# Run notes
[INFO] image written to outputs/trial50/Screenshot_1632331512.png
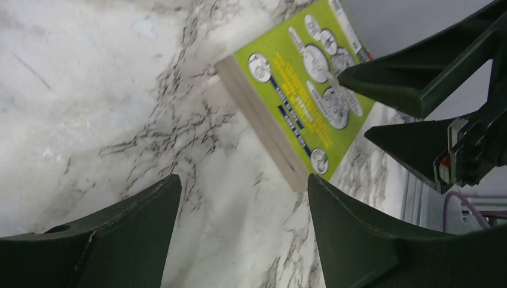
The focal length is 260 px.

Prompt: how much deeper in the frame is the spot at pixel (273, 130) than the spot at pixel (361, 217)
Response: about 4.8 inches

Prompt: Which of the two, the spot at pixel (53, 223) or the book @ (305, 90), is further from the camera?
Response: the book @ (305, 90)

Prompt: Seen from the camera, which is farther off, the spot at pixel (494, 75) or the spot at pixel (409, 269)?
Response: the spot at pixel (494, 75)

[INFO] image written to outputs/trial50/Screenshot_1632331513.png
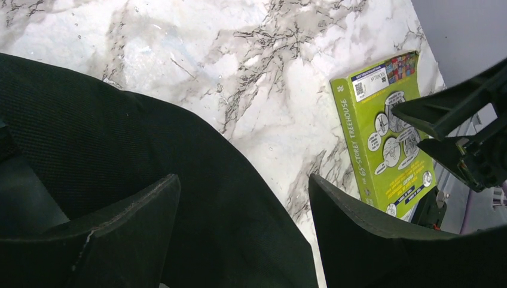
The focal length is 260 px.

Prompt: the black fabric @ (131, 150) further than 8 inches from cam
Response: no

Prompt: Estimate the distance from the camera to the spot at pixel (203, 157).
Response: about 7.4 inches

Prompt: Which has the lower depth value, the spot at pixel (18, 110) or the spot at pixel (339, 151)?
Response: the spot at pixel (18, 110)

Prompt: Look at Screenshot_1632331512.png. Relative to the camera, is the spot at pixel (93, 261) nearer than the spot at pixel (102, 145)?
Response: yes

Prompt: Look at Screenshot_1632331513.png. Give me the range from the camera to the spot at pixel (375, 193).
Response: about 12.2 inches

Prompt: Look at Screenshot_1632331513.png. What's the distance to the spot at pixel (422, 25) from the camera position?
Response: about 16.9 inches

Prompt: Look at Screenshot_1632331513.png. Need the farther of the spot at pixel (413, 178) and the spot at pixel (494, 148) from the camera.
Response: the spot at pixel (413, 178)

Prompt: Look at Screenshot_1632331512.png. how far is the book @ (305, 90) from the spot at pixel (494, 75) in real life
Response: about 4.9 inches

